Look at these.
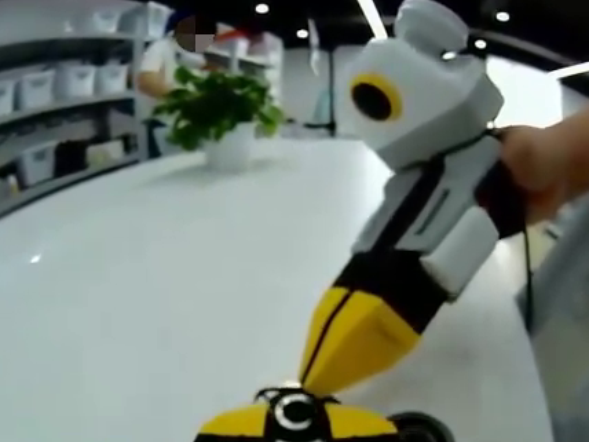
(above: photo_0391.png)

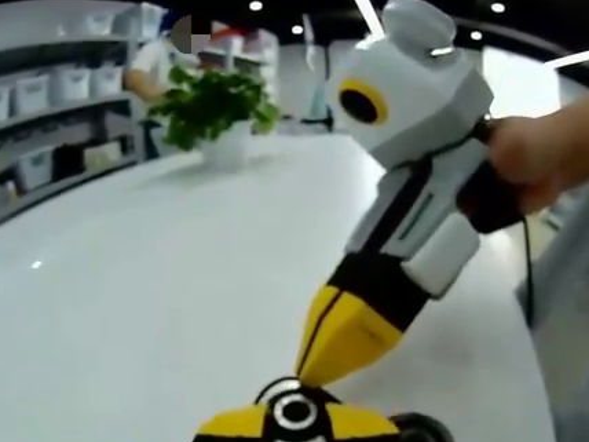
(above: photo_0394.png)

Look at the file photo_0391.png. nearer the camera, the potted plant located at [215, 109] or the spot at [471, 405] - The spot at [471, 405].
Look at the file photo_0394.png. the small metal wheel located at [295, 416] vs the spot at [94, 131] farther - The spot at [94, 131].
